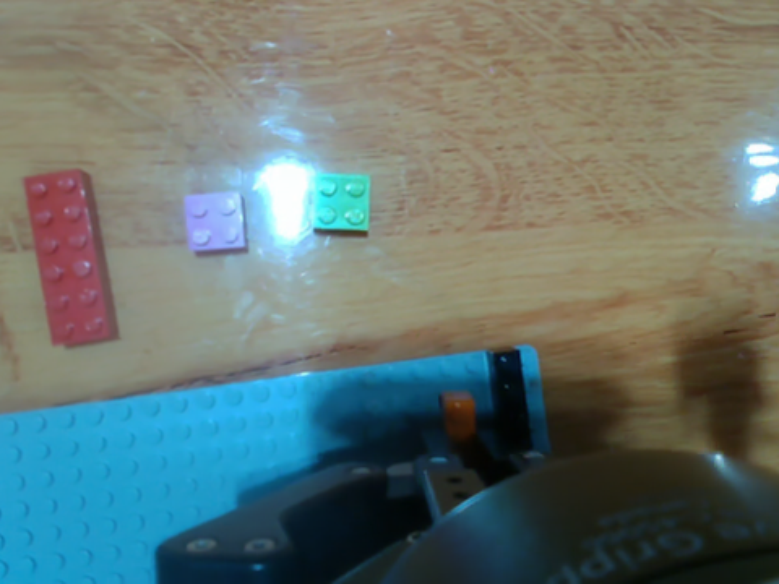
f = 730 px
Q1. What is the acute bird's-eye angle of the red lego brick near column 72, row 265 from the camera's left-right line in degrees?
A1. 81 deg.

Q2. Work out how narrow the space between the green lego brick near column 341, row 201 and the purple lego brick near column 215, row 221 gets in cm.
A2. 2.0 cm.

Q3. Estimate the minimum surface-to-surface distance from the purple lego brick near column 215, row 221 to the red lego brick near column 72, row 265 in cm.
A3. 2.4 cm.

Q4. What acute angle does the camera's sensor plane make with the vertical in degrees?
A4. 83 deg.

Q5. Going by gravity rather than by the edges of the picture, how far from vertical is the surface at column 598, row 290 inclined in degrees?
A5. 90 deg.

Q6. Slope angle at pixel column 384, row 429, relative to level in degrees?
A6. 3 deg.

